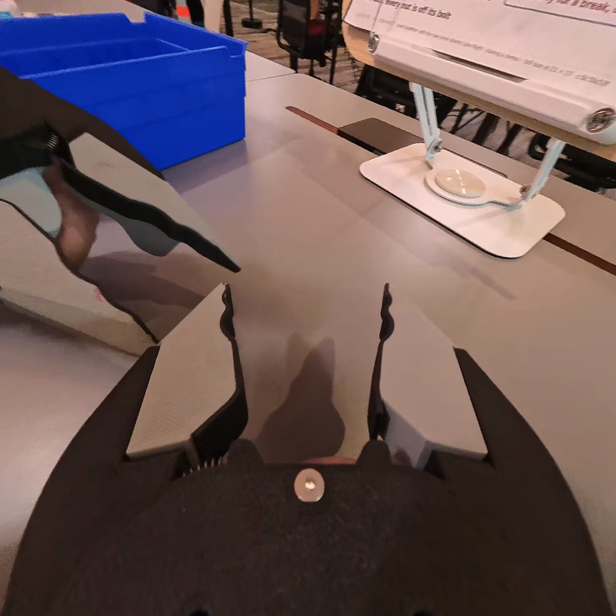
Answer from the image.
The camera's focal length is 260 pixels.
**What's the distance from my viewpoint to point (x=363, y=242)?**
~26.9 cm

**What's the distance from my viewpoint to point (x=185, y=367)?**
~8.0 cm

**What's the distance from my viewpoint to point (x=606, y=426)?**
~17.3 cm

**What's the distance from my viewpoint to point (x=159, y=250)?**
~18.2 cm

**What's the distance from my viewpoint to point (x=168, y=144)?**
~30.8 cm

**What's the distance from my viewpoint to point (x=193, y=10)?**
~298.9 cm

